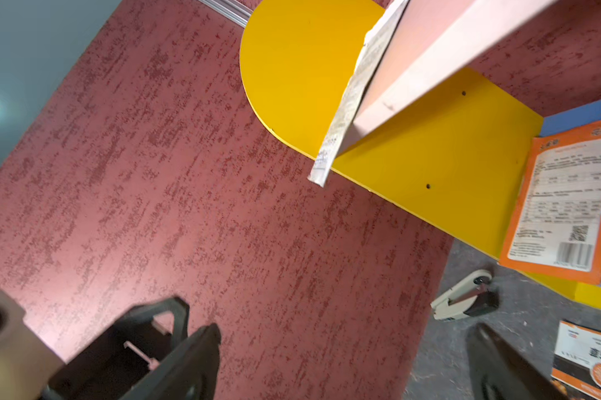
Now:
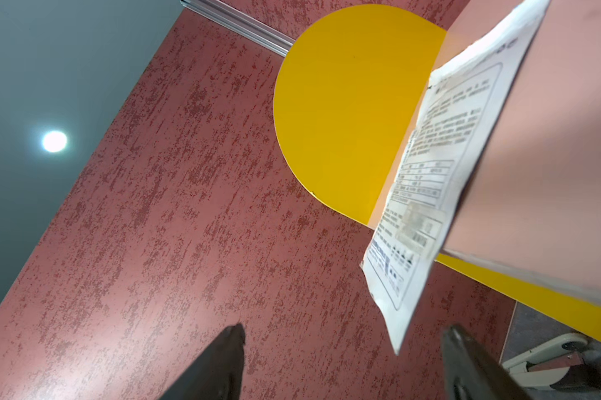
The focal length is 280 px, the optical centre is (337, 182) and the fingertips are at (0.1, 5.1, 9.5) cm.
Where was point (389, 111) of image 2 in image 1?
[336, 69]
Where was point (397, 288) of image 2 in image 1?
[327, 160]
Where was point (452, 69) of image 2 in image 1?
[378, 28]
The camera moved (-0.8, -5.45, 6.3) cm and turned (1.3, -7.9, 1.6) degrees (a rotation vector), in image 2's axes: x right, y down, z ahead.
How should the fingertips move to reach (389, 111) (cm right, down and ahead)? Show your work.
Same point in image 1: (336, 69)
Lens distortion: small, but non-square pixels can throw off triangulation
Estimated depth ≈ 26.5 cm
Right of the camera ≈ 4.9 cm
Down from the camera ≈ -6.2 cm
Offset = (right, down, depth) − fingertips = (4.9, -6.2, 26.5) − (0.1, 5.1, 9.5) = (4.8, -11.3, 17.0) cm
Between the fingers? no
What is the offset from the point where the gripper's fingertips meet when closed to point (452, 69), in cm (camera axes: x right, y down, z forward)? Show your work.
Same point in image 1: (378, 28)
Lens distortion: small
With the camera's turn undone = (378, 28) rotated by (-1.3, 7.9, -1.6) degrees = (413, 30)
Shift in x = 413 − 452 = -39 px
Pixels from centre = 413 − 337 = 76 px
Depth = (focal length × move right − pixels from centre × move ahead) / shift = (280 × (-0.8) − 76 × 6.3) / (-39) = (-224 − 478.8) / (-39) = -702.8 / (-39) = 18.0 cm
Right of the camera ≈ 7.4 cm
Down from the camera ≈ -6.8 cm
Offset = (right, down, depth) − fingertips = (7.4, -6.8, 18.0) − (0.1, 5.1, 9.5) = (7.3, -11.9, 8.5) cm
Between the fingers? no
